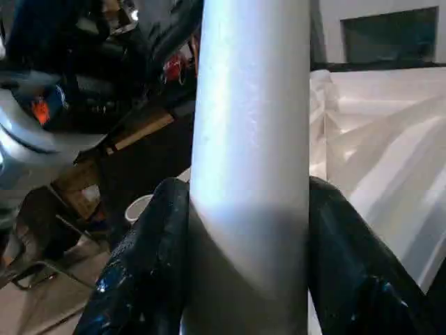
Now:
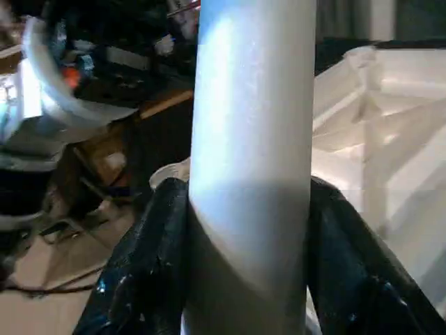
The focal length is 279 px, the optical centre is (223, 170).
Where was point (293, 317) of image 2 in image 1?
on the gripper
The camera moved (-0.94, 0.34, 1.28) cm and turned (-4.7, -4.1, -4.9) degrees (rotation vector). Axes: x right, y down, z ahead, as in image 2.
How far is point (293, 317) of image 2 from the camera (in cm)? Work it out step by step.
In image 1: it moves with the camera, so can't triangulate
Depth by eye ≈ 8.2 cm
